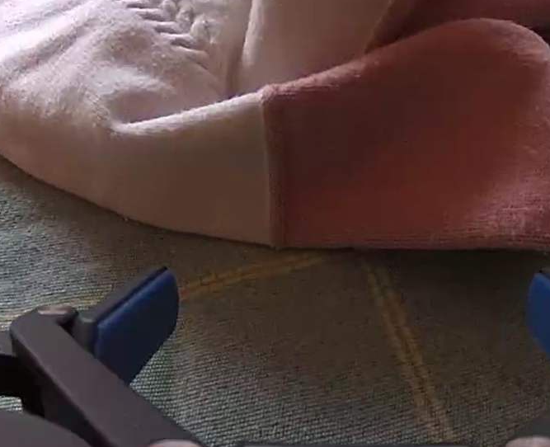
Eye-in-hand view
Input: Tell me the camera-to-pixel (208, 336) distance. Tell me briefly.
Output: 20.4 cm from the camera.
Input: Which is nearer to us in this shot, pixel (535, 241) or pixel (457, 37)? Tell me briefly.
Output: It's pixel (535, 241).
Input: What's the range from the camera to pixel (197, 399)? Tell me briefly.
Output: Its depth is about 19.0 cm.
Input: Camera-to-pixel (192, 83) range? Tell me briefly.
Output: Pixel (192, 83) sits about 22.1 cm away.
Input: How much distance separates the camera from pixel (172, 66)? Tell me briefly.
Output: Close to 22.3 cm.
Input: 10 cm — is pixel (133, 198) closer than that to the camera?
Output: nope
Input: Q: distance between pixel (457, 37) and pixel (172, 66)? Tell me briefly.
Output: My estimate is 10.4 cm.
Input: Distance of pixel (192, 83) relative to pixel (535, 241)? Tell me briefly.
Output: ~13.2 cm
